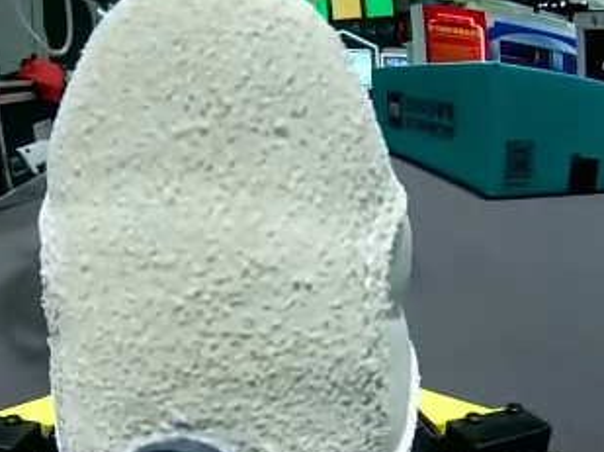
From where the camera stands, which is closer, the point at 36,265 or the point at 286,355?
the point at 286,355

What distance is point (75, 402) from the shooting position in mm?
51

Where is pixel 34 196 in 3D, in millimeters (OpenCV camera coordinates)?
(-377, -46, 500)

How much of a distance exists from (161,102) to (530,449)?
0.090 meters

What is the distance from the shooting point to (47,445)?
0.220 feet

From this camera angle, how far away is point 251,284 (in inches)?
2.01

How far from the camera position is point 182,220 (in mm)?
51

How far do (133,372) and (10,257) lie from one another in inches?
12.89

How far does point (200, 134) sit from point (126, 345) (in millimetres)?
30

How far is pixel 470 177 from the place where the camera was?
0.440 meters

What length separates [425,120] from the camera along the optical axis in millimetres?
526

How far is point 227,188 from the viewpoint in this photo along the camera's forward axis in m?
0.052

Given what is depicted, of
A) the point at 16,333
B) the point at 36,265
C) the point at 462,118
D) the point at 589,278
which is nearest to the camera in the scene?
the point at 16,333

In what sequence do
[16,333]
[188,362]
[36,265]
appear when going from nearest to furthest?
[188,362]
[16,333]
[36,265]

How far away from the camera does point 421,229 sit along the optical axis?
1.069 feet

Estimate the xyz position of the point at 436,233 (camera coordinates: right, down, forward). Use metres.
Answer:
(0.108, 0.005, 0.318)

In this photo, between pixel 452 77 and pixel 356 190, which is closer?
pixel 356 190

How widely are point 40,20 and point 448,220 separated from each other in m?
5.288

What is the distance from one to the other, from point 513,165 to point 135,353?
433mm

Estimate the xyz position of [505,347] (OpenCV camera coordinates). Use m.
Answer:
(0.099, 0.056, 0.176)

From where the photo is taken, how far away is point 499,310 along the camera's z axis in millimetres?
208

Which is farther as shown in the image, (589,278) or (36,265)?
(36,265)

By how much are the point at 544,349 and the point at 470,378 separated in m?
0.049
